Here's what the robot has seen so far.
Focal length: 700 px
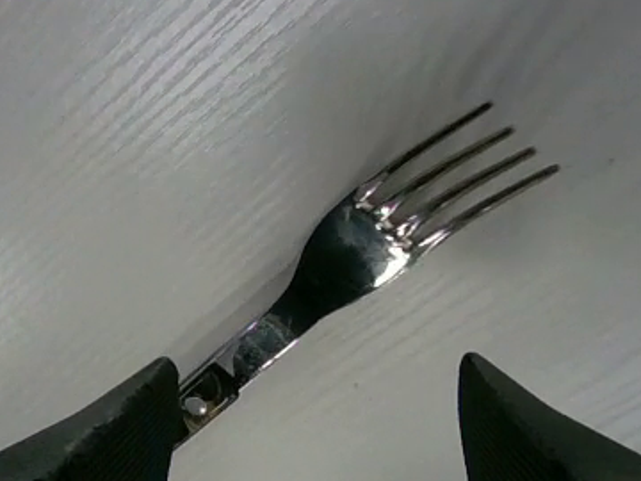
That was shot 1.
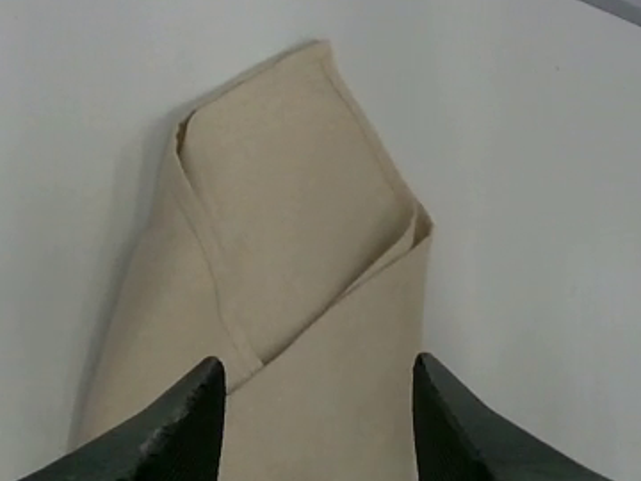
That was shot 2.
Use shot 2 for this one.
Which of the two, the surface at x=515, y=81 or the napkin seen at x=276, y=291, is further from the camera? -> The surface at x=515, y=81
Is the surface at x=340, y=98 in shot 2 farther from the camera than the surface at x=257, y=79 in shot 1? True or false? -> True
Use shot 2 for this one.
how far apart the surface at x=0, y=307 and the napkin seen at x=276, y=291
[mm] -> 165 millimeters
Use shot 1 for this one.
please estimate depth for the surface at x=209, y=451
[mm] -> 209 millimeters
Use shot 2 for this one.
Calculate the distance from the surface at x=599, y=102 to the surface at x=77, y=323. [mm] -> 524 millimeters
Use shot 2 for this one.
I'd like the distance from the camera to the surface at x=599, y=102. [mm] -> 671 millimeters
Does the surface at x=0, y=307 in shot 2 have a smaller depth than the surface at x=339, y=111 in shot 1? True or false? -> False
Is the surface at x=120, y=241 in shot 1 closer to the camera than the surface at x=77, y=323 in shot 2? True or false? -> True
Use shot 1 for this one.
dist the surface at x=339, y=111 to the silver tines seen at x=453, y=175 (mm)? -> 31 millimeters
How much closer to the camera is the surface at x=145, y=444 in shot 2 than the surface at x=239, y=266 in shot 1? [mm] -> 89 millimeters
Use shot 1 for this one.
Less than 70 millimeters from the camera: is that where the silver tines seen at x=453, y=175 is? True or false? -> False
